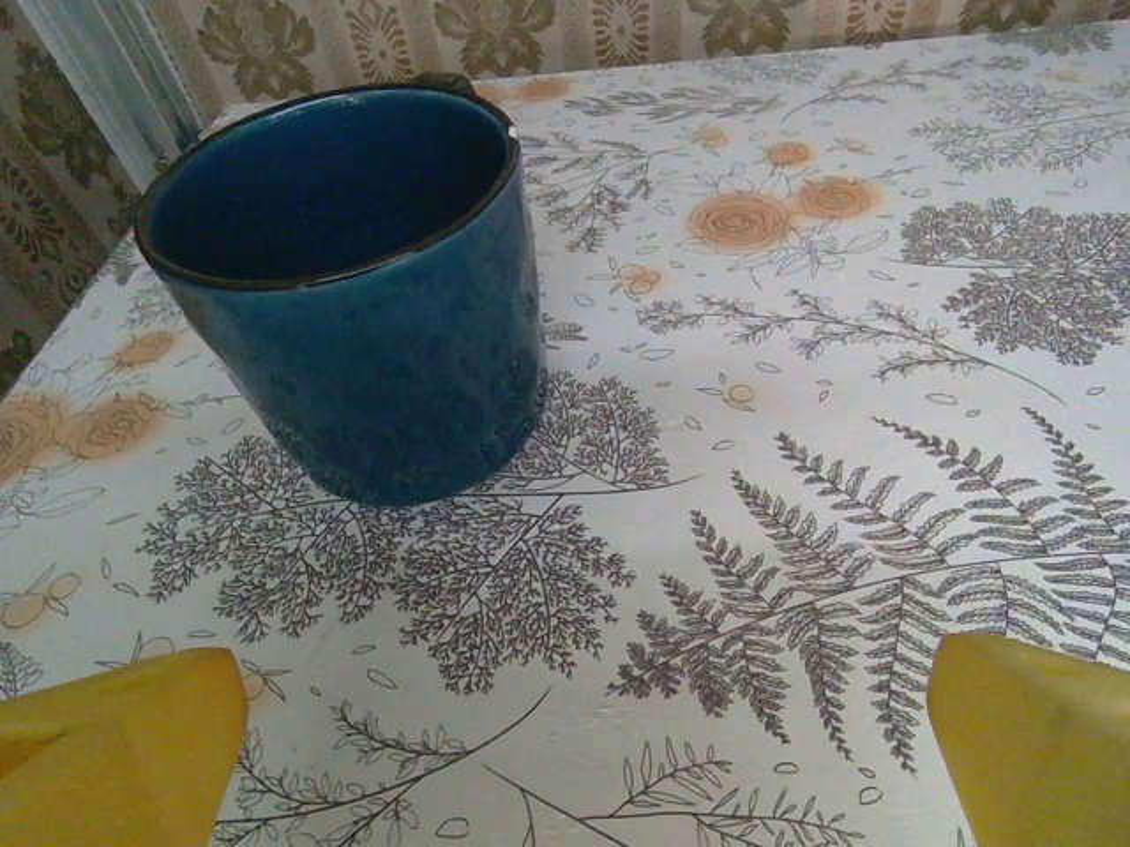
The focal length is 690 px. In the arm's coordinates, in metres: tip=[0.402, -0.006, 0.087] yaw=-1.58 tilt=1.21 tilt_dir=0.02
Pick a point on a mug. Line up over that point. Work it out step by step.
Mug: at (345, 292)
Where the gripper would land: (615, 812)
Gap right in the picture ≈ -0.045 m
Gap up in the picture ≈ 0.075 m
Picture right, in the arm's axes = (cos(yaw), sin(yaw)) = (cos(-1.58), sin(-1.58)) = (-0.009, -1.000)
Picture up, in the arm's axes = (-sin(yaw), cos(yaw)) = (1.000, -0.009)
Move = gap right × picture right + gap up × picture up = -0.045 × (-0.009, -1.000) + 0.075 × (1.000, -0.009) = (0.075, 0.044) m
New position = tip + move = (0.402, -0.006) + (0.075, 0.044) = (0.477, 0.038) m
Distance to move = √(0.075² + 0.044²) = 0.087 m
Lined up before moving (within 0.02 m)? 0.087 ≥ 0.02, so no
